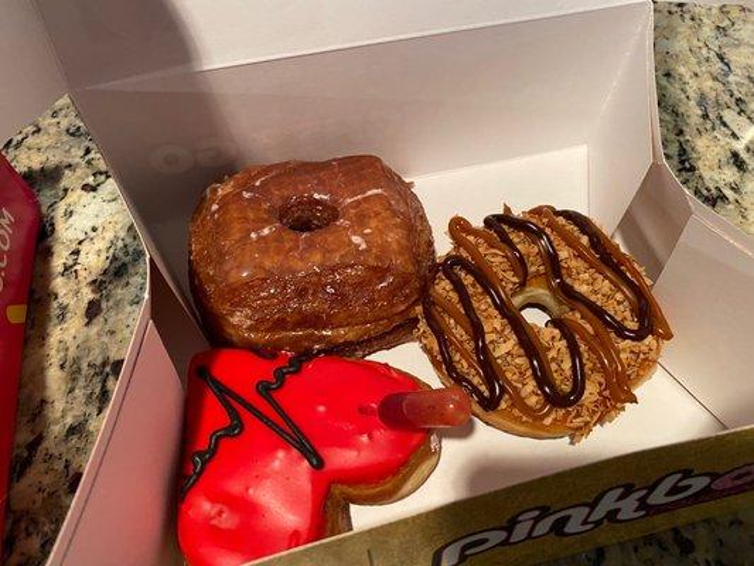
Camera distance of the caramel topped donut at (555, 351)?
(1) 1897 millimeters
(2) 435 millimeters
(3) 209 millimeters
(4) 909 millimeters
2
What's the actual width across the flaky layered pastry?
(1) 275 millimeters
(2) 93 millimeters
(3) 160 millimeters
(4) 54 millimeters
2
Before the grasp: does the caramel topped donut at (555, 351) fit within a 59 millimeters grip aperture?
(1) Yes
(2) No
2
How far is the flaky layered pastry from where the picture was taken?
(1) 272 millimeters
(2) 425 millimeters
2
